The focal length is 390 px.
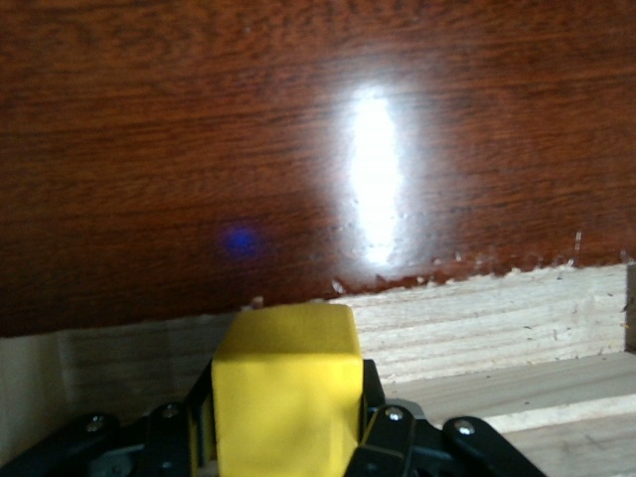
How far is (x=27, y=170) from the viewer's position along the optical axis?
8.9 centimetres

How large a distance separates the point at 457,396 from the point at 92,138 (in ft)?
0.60

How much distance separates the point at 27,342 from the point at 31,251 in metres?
0.09

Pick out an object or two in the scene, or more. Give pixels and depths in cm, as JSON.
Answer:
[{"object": "yellow block", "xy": [285, 383], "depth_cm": 12.3}]

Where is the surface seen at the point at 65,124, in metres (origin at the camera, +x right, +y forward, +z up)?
(-0.060, 0.089, 0.027)

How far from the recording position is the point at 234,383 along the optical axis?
0.399 feet

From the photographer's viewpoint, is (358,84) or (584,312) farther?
(584,312)

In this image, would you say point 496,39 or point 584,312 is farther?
point 584,312

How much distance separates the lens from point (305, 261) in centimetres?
9.9

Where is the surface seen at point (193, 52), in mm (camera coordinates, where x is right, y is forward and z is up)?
(-31, 92, 45)

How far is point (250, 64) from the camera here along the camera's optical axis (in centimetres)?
9.4

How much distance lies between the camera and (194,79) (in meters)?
0.09

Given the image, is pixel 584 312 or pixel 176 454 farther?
pixel 584 312

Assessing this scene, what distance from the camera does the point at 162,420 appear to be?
0.11 metres

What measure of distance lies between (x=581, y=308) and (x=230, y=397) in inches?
7.72

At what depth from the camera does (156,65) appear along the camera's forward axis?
91mm

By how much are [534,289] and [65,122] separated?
0.22m

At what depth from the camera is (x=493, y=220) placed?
4.15 inches
